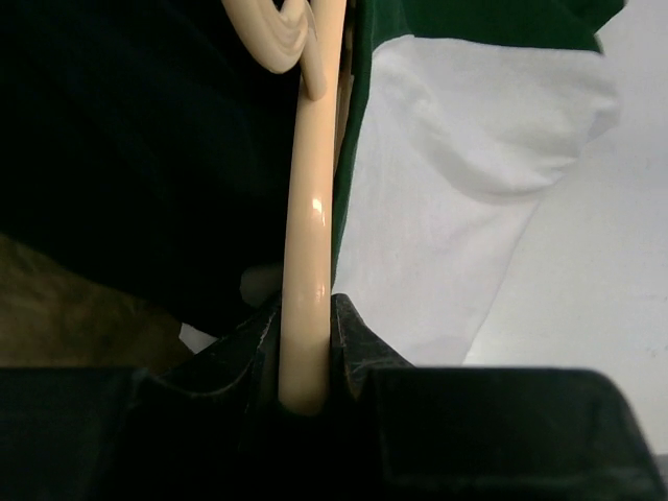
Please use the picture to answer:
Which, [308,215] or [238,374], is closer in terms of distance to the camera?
[238,374]

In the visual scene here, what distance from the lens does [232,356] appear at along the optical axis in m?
0.087

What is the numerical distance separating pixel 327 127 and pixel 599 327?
15.92 inches

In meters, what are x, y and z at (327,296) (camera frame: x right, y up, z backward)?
(0.000, -0.011, -0.110)

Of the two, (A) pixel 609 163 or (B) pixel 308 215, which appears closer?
(B) pixel 308 215

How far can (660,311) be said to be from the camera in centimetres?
40.5

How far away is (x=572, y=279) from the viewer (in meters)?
0.398

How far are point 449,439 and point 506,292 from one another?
0.399 m

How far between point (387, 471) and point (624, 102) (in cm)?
49.7

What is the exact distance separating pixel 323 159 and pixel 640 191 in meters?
0.424

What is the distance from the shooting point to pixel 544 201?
395 mm

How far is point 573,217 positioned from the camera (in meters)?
0.397

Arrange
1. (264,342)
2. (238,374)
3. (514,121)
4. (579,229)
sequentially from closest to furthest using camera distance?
(238,374) → (264,342) → (514,121) → (579,229)

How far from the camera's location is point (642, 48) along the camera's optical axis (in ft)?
1.309

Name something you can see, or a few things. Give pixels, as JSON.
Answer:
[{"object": "light wooden hanger", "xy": [310, 241]}]

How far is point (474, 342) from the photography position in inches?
15.43

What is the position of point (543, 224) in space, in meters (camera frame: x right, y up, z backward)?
(0.211, 0.029, -0.395)

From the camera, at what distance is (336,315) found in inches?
4.59
